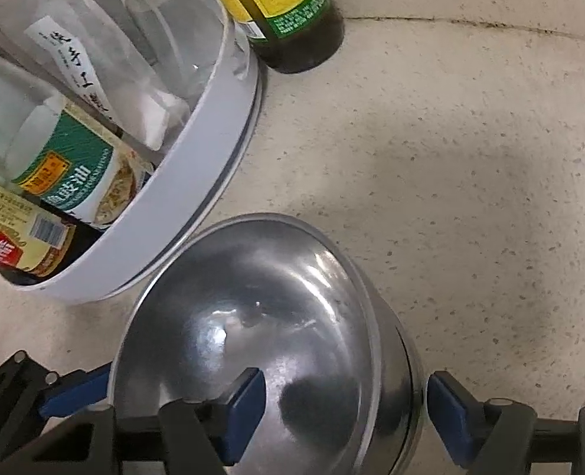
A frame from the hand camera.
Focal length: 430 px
### Checking: how far is the point at (493, 269) from my camera right now? [cm] A rough figure will do. Leave out the unit.
20

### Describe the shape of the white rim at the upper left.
Curved, like part of a circle

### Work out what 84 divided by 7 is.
Twelve

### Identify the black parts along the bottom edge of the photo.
They are parts of the gripper.

### How far away does the top bowl @ (258, 333) sit from the point where this was shot? [cm] A rough figure will do. Leave out the unit.
17

### Tell me the distance between the camera and the point at (407, 250). [cm] A rough figure will do. Leave out the unit.
23

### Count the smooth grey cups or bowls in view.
There is one smooth grey cup or bowl.

